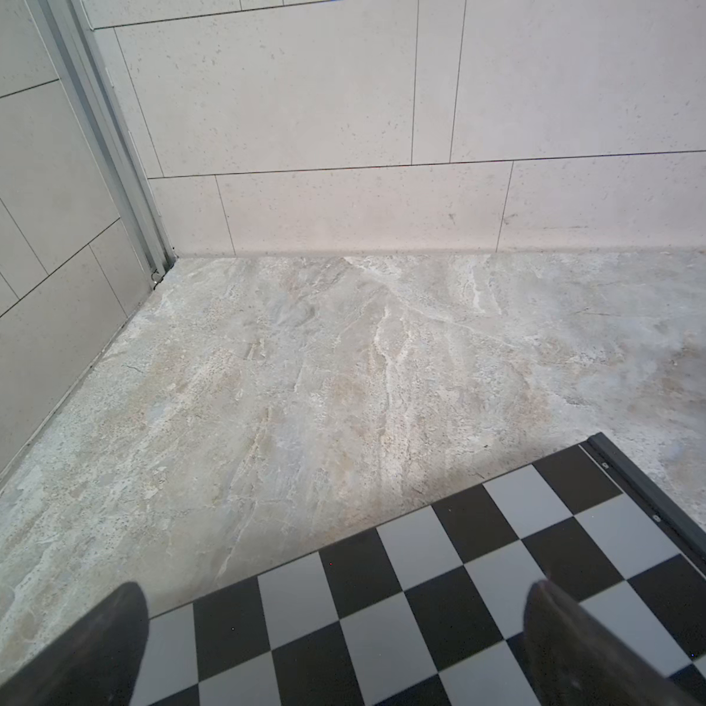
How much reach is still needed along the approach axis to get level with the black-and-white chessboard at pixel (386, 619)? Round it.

roughly 3 cm

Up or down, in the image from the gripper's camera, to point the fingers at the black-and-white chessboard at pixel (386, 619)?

down

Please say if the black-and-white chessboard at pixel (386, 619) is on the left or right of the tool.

right

